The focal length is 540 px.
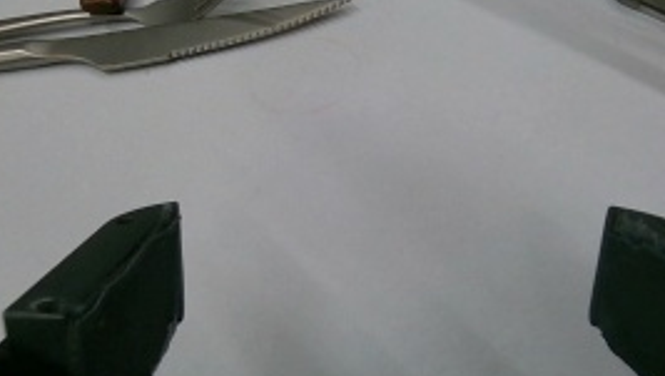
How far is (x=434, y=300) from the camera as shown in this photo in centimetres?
13.3

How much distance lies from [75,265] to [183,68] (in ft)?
0.466

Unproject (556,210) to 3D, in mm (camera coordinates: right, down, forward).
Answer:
(59, 6, 143)

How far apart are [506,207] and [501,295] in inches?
1.02

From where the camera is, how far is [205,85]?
0.631 ft

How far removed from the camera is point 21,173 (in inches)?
7.02

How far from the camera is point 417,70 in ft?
0.599

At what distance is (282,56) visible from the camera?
197 mm

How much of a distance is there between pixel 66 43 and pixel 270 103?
0.092 metres

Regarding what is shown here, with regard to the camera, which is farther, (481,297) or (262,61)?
(262,61)

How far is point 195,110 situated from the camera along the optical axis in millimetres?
185

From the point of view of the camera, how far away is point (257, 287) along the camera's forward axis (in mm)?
141

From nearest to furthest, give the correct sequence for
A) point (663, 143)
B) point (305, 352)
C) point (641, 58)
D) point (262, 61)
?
point (305, 352) → point (663, 143) → point (641, 58) → point (262, 61)

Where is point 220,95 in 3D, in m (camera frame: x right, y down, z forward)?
(-0.039, -0.032, 0.188)

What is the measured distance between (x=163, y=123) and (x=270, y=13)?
2.35 inches

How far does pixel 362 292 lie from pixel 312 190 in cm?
3.6

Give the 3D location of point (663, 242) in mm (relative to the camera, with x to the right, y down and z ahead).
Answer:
(47, 8, 77)

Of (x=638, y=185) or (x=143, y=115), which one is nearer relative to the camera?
(x=638, y=185)

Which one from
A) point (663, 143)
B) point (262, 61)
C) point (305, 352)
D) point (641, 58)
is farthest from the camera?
point (262, 61)

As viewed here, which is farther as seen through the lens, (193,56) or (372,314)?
(193,56)

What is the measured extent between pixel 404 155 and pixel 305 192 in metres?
0.032

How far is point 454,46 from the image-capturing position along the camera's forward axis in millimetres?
187

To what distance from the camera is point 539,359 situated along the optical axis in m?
0.121
